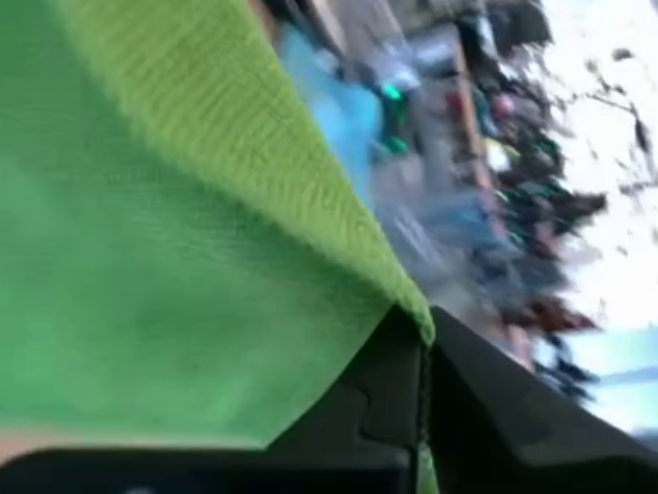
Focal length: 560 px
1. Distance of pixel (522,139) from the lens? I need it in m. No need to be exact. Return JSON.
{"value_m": 3.5}
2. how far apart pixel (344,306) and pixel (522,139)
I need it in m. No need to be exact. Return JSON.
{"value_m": 3.7}
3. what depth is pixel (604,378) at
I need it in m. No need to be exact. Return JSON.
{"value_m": 3.1}
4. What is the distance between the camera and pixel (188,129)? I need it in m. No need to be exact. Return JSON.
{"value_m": 0.1}
